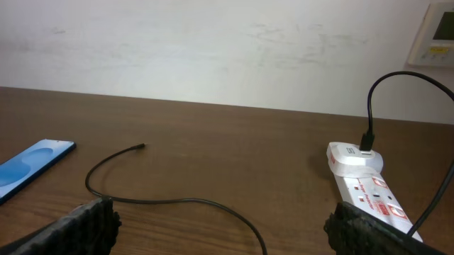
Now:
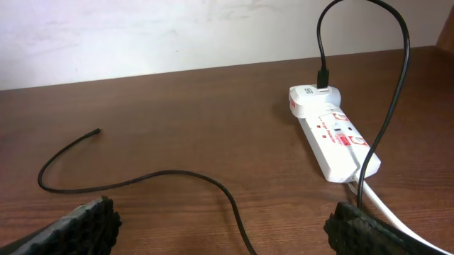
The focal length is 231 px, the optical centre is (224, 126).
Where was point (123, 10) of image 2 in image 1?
[186, 44]
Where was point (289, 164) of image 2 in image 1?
[321, 220]
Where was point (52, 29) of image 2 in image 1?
[123, 50]
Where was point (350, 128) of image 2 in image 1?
[389, 197]
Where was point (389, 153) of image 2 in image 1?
[432, 234]
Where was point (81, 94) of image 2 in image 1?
[132, 109]
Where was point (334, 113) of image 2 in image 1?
[374, 178]
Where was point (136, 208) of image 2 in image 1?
[167, 229]
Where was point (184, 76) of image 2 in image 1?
[227, 111]
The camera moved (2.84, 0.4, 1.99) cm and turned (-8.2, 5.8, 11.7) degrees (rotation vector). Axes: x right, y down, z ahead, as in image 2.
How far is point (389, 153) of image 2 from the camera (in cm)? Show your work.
Match in image 1: (432, 234)
Lens distortion: small
Corrected for the turn = (432, 234) rotated by (8.2, -5.8, -11.7) degrees = (398, 153)
Disparity in x = 398 - 389 = 9 px, too small to triangulate
Estimated depth: about 31.0 cm
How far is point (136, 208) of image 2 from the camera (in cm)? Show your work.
Match in image 1: (167, 229)
Lens distortion: small
Corrected for the turn = (167, 229) rotated by (8.2, -5.8, -11.7) degrees = (164, 205)
Disparity in x = 164 - 136 = 28 px
Pixels from centre = 164 - 224 = -60 px
Depth = (focal length * move right - pixels from centre * move ahead) / disparity = (231 * 2.84 - (-60) * 1.99) / 28 = (656.04 - (-119.4)) / 28 = 775.44 / 28 = 27.7 cm
